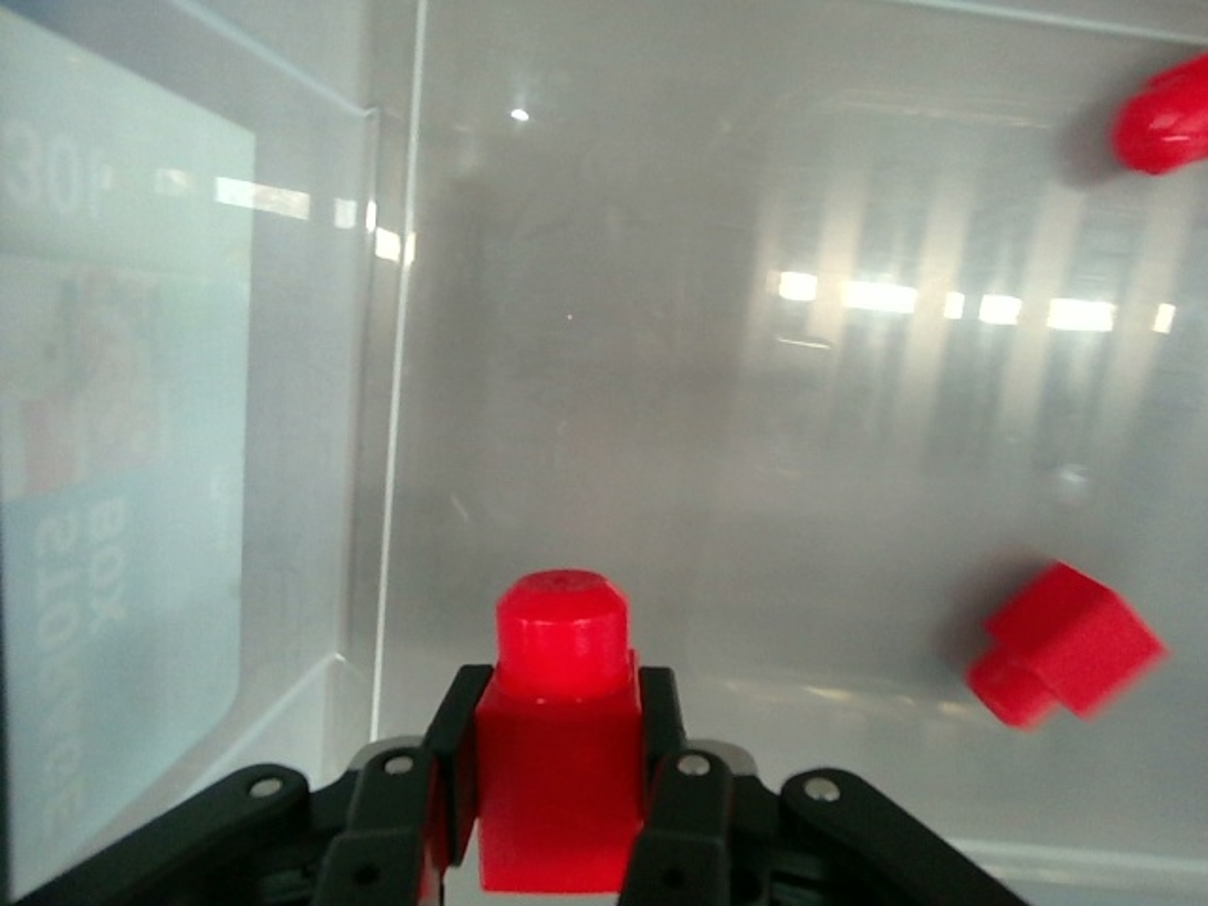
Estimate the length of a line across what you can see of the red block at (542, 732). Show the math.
Physical size ≈ 3.1 cm
Opposite edges: (476, 732), (640, 732)
Apparent size = 640 − 476 = 164 px
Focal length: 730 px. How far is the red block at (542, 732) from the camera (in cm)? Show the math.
Distance from the camera = focal length × physical size ÷ apparent size = 730 × 3.1 ÷ 164 = 13.8 cm
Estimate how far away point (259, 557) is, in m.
0.262
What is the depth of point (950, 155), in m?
0.241
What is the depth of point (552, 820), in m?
0.135
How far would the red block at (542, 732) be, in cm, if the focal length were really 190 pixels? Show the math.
Distance from the camera = focal length × physical size ÷ apparent size = 190 × 3.1 ÷ 164 = 3.6 cm
